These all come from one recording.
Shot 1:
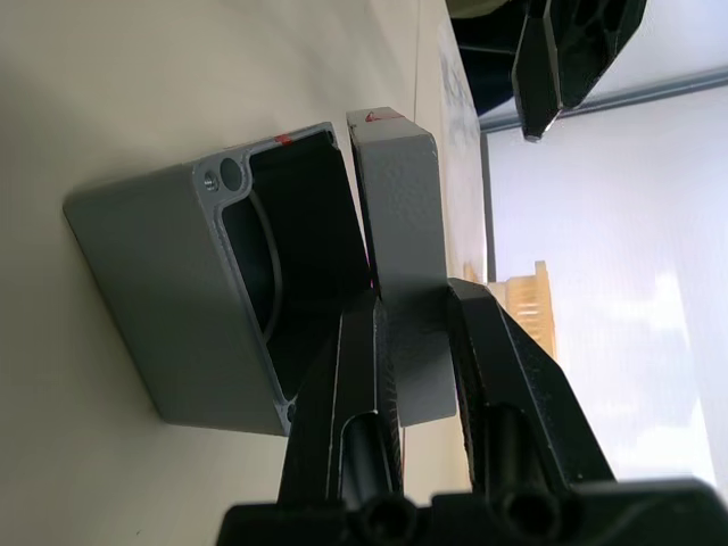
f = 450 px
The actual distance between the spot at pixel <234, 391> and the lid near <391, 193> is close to 60 millimetres.
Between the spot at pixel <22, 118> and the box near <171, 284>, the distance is 48 millimetres.
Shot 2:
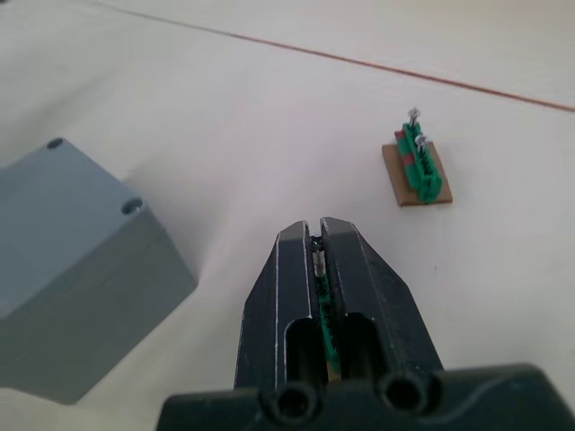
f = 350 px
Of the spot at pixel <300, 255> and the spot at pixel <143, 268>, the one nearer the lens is the spot at pixel <300, 255>.
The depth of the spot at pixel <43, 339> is 108 millimetres.
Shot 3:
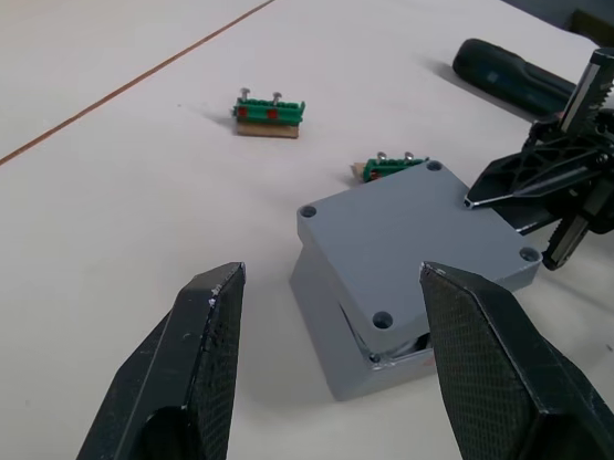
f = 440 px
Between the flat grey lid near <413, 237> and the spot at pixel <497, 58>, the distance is 306 millimetres.
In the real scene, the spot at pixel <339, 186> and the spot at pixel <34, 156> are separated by 183 millimetres, point to point.
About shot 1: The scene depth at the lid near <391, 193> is 90 millimetres.
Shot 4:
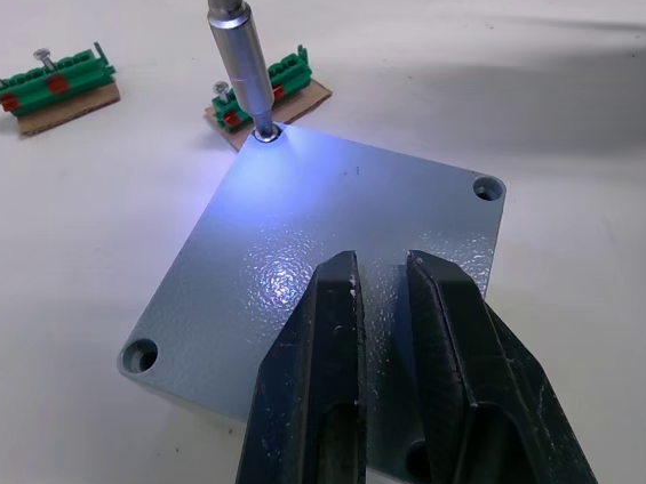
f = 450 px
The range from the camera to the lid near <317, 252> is 109 millimetres.
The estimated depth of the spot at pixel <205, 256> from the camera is 111 millimetres.
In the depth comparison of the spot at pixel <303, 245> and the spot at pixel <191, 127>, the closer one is the spot at pixel <303, 245>.
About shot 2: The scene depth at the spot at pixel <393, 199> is 178 millimetres.
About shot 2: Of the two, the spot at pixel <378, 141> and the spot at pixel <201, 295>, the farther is the spot at pixel <378, 141>.
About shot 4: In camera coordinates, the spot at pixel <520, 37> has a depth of 221 millimetres.
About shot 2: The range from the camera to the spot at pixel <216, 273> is 163 millimetres.
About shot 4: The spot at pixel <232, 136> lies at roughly 194 millimetres from the camera.
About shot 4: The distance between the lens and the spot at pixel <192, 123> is 201 millimetres.
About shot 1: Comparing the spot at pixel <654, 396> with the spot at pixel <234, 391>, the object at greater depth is the spot at pixel <654, 396>.
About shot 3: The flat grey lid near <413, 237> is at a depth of 178 millimetres.
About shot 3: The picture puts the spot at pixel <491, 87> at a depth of 412 millimetres.
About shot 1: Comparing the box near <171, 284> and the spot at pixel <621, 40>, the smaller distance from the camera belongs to the box near <171, 284>.
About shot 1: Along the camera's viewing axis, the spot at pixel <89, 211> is 100 millimetres out.
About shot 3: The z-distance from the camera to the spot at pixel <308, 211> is 191 millimetres.
